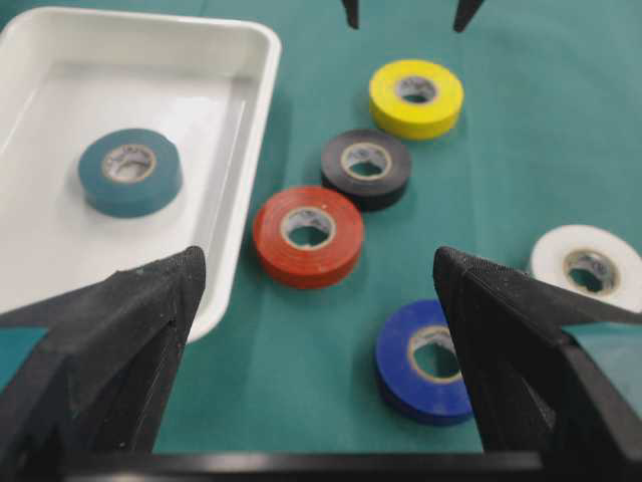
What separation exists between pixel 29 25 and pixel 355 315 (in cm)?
35.9

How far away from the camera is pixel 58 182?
470 mm

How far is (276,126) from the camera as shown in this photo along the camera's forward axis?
0.512 meters

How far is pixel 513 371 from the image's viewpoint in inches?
5.27

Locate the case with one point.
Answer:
[246,121]

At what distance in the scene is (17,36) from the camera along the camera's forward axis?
1.674 feet

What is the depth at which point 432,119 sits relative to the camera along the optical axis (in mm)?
497

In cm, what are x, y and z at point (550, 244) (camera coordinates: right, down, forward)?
(15.8, 0.6, 42.4)

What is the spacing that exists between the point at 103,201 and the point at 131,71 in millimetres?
158

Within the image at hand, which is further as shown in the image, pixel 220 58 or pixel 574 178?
pixel 220 58

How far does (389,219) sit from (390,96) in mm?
111

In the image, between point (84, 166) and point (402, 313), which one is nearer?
point (402, 313)

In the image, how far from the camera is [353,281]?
42.7 cm

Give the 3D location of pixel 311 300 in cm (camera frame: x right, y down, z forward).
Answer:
(-0.1, 4.3, 41.8)

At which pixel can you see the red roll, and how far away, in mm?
(307,235), 446 mm

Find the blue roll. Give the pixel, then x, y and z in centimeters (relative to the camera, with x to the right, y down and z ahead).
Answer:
(426, 362), at (7.0, 7.8, 39.2)

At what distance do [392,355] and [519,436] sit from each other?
253mm

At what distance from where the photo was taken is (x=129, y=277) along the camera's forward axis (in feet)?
0.429

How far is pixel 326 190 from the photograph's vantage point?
0.448 meters
